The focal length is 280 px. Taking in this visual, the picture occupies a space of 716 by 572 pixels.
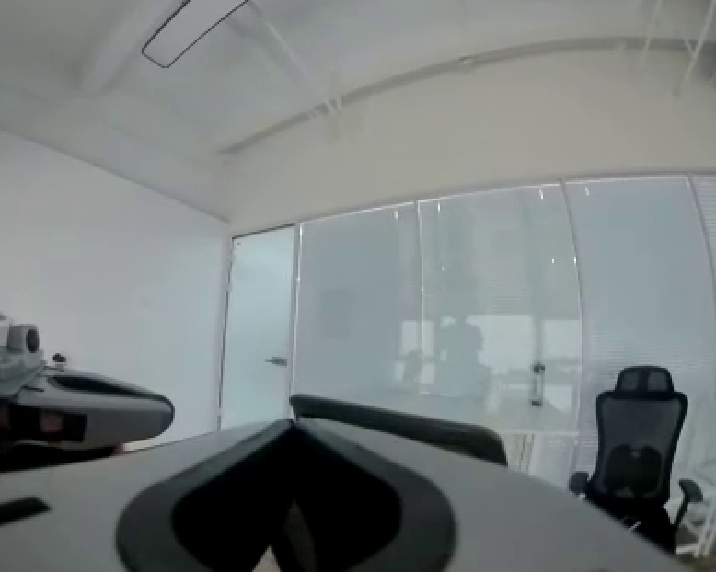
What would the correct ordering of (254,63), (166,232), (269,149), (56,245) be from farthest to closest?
(269,149), (166,232), (254,63), (56,245)

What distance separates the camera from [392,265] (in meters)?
2.22

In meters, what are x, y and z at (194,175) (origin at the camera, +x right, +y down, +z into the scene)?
(-1.849, -1.296, 2.727)

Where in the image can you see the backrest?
(400, 429)

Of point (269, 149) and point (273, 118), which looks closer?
point (273, 118)

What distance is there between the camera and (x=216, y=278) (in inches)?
112.37

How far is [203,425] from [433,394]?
2.35 metres

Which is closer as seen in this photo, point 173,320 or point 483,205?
point 483,205

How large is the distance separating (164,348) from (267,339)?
101.8 centimetres

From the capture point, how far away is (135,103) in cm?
187.9

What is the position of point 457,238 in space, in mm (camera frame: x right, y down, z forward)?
(743, -352, 2046)

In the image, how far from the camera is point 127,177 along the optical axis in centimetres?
203.2

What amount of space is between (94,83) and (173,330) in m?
2.47

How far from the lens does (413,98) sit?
2.35m

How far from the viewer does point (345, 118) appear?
263.3 cm

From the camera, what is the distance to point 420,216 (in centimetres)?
219.2

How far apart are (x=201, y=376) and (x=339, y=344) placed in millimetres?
1576

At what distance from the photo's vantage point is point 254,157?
3.12 meters
